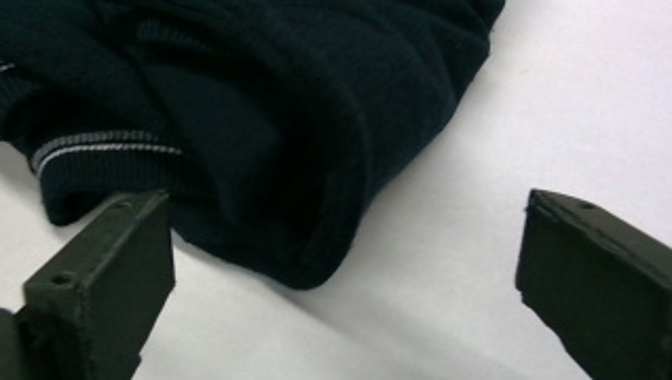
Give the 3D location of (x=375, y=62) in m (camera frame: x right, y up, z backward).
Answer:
(0.012, 0.040, -0.145)

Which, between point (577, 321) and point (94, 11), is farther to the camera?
point (94, 11)

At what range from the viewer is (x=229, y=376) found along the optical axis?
0.12 metres

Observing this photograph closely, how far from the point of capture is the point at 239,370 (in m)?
0.12

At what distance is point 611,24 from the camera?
23.9cm

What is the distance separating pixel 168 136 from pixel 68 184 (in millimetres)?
39

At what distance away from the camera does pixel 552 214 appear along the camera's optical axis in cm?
8.8

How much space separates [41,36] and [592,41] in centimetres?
23.9

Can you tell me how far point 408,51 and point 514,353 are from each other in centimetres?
9.9

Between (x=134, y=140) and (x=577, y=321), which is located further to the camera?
(x=134, y=140)

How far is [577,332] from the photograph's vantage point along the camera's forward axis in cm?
8.4

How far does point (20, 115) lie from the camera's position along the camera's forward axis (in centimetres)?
14.6

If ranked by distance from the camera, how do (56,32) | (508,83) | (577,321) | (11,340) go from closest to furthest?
(11,340) → (577,321) → (56,32) → (508,83)

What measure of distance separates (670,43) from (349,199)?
20.0 centimetres

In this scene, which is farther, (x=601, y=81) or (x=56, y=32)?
(x=601, y=81)

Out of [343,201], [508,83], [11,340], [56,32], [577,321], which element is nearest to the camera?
[11,340]

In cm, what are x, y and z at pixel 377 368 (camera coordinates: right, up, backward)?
(1.1, -4.8, -12.6)

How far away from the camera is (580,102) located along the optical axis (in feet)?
0.65

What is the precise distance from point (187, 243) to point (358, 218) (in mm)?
59

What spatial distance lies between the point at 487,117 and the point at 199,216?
4.81 inches

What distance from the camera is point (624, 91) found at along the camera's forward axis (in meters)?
0.20

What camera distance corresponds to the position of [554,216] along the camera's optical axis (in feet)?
0.29

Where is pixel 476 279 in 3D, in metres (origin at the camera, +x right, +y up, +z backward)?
(0.043, -0.028, -0.144)
